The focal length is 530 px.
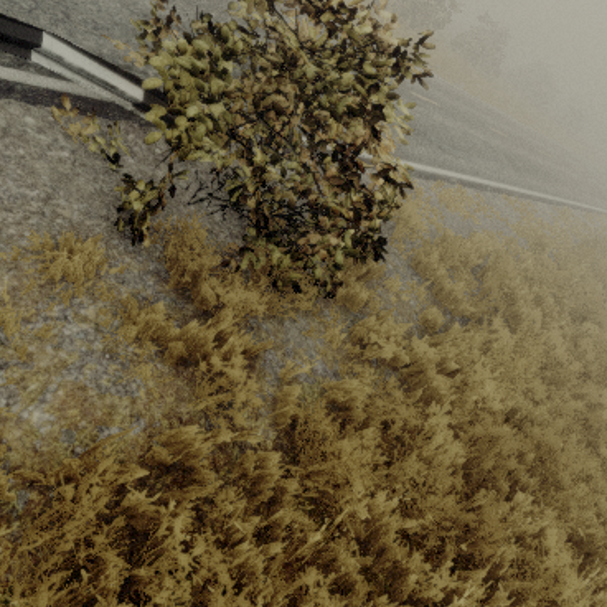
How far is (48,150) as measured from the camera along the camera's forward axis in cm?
484

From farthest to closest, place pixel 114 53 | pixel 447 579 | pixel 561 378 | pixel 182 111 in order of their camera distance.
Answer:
pixel 561 378 > pixel 114 53 > pixel 447 579 > pixel 182 111

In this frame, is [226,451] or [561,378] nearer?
[226,451]

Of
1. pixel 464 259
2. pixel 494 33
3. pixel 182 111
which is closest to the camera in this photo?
pixel 182 111

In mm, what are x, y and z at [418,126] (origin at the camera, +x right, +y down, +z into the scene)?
(2813, -4352, 12172)

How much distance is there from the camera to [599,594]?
4.70 m

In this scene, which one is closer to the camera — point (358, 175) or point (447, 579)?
point (358, 175)

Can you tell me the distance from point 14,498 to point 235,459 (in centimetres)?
140

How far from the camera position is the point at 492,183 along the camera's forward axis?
43.0 ft

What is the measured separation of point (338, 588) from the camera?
158 inches

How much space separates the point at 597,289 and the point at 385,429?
7913 mm

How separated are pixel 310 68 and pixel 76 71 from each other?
2588mm

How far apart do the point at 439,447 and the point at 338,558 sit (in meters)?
1.62

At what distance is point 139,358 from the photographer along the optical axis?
4039 mm

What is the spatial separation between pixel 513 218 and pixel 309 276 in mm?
9611

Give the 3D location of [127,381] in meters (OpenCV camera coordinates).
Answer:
(-1.13, 0.48, 3.89)

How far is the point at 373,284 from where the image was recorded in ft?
21.4

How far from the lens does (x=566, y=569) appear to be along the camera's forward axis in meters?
4.44

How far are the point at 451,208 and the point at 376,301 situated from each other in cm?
483

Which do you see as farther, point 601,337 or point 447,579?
point 601,337

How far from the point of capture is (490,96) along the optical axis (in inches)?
1045

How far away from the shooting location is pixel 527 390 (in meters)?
6.91

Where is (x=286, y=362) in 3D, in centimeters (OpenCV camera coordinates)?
(-12, 48, 485)
